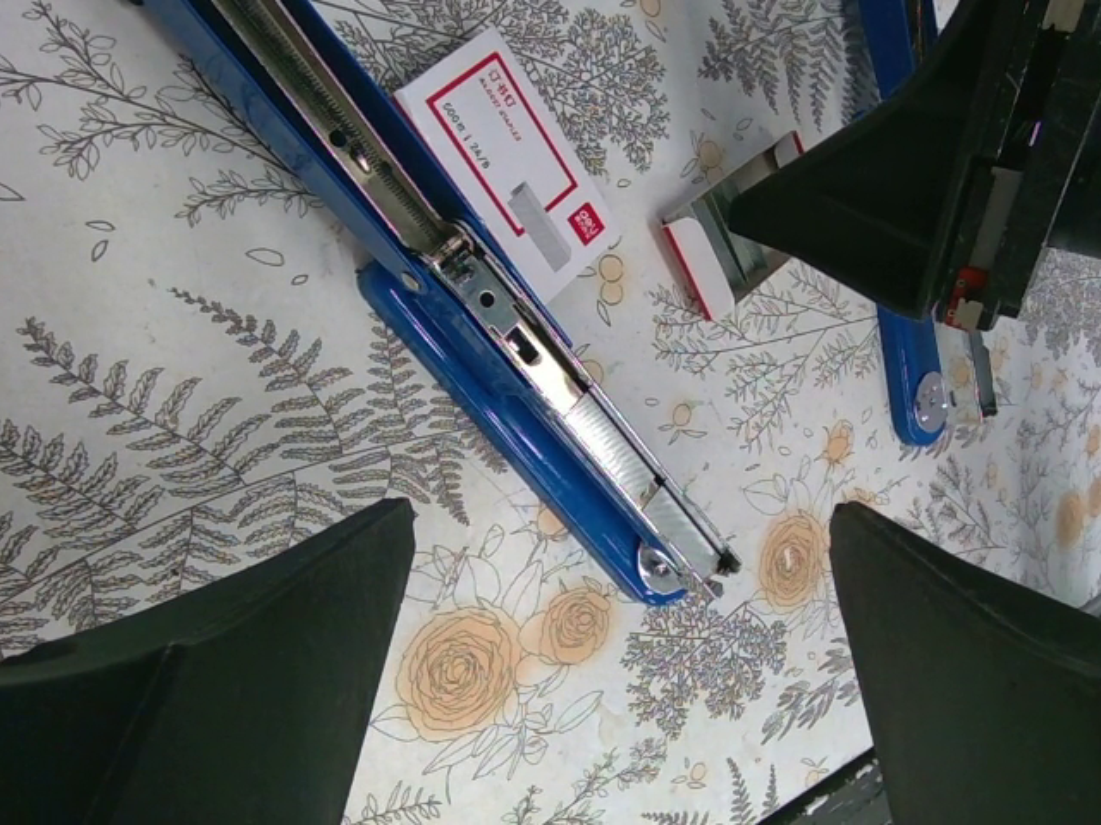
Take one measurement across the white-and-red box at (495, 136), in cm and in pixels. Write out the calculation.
Actual size: about 6.7 cm
Endpoints: (443, 60), (585, 268)
Size in pixels = sqrt((585 - 443)^2 + (268 - 60)^2) = 252 px
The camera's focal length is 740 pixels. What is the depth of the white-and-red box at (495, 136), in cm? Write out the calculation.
Depth = focal length * actual size / size in pixels = 740 * 6.7 / 252 = 19.7 cm
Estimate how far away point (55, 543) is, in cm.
16.1
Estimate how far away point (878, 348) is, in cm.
33.2
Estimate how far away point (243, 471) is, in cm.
18.3
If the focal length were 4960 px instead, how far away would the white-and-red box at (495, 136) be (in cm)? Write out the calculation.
Depth = focal length * actual size / size in pixels = 4960 * 6.7 / 252 = 131.9 cm
